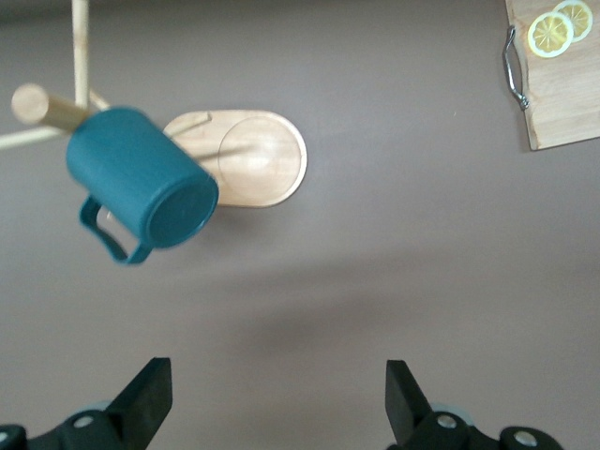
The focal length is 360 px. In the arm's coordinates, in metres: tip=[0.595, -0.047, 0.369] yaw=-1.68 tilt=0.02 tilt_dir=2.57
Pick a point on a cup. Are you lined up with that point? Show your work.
Cup: at (136, 173)
Where the gripper would land: (298, 244)
Error right in the image ≈ -0.110 m
Error up in the image ≈ 0.094 m
Image right, in the arm's axes = (cos(yaw), sin(yaw)) = (cos(-1.68), sin(-1.68)) = (-0.109, -0.994)
Image up, in the arm's axes = (-sin(yaw), cos(yaw)) = (0.994, -0.109)
Move = error right × image right + error up × image up = -0.110 × (-0.109, -0.994) + 0.094 × (0.994, -0.109) = (0.105, 0.099) m
Target = tip + move = (0.595, -0.047) + (0.105, 0.099) = (0.700, 0.052) m
Distance to move = √(0.105² + 0.099²) = 0.144 m
Lined up (within 0.02 m)? 0.144 ≥ 0.02, so no
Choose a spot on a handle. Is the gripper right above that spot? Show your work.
Handle: at (88, 215)
Where the gripper would land: (298, 244)
Error right in the image ≈ -0.173 m
Error up in the image ≈ 0.063 m
Image right, in the arm's axes = (cos(yaw), sin(yaw)) = (cos(-1.68), sin(-1.68)) = (-0.109, -0.994)
Image up, in the arm's axes = (-sin(yaw), cos(yaw)) = (0.994, -0.109)
Move = error right × image right + error up × image up = -0.173 × (-0.109, -0.994) + 0.063 × (0.994, -0.109) = (0.081, 0.165) m
Target = tip + move = (0.595, -0.047) + (0.081, 0.165) = (0.676, 0.118) m
Distance to move = √(0.081² + 0.165²) = 0.184 m
Lined up (within 0.02 m)? 0.184 ≥ 0.02, so no
